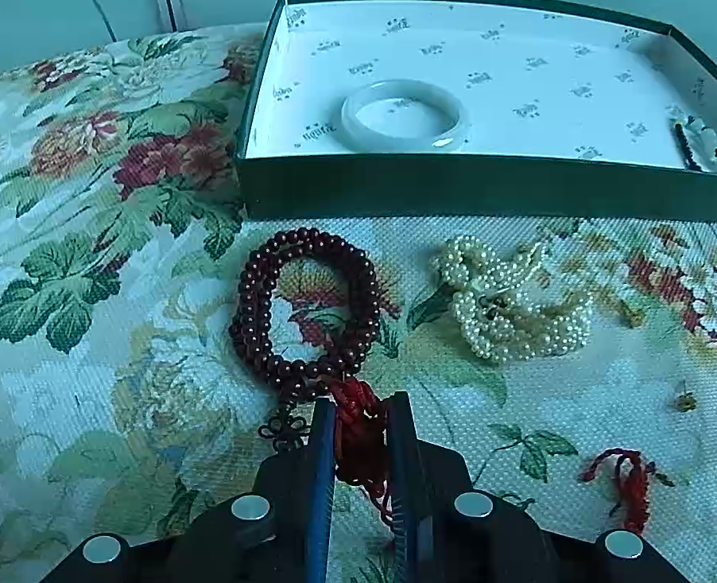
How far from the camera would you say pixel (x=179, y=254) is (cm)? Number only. 20.3
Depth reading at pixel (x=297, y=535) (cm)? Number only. 7.4
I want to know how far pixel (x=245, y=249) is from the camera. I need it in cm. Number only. 20.5
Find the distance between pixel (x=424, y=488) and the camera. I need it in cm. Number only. 8.4
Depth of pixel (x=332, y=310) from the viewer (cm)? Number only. 18.5
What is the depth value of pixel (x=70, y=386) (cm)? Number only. 16.5
